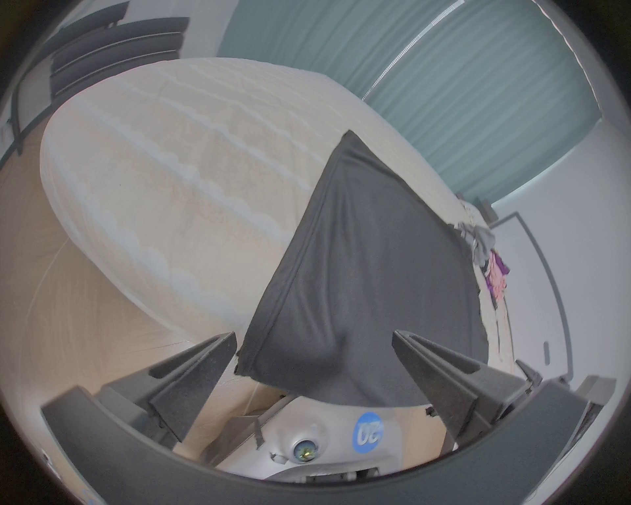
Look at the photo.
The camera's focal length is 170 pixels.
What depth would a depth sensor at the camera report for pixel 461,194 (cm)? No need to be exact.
141 cm.
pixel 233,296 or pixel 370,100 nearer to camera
Pixel 233,296.
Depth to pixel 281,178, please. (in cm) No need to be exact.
18 cm.
